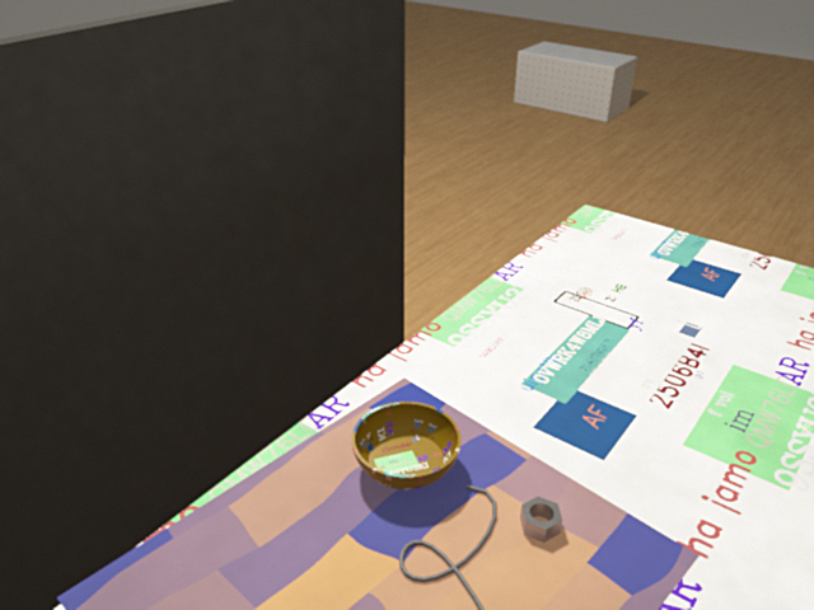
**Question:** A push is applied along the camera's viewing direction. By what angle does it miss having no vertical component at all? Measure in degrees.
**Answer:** 32 degrees

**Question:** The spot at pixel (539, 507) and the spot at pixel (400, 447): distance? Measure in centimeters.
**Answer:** 11.7 cm

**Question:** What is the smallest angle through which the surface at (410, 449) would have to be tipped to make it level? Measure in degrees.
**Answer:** 0 degrees

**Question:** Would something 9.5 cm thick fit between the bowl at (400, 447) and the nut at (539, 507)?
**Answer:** no

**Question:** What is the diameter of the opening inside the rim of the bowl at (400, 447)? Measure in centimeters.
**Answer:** 7.7 cm

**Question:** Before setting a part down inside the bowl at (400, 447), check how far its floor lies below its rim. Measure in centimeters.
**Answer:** 2.3 cm

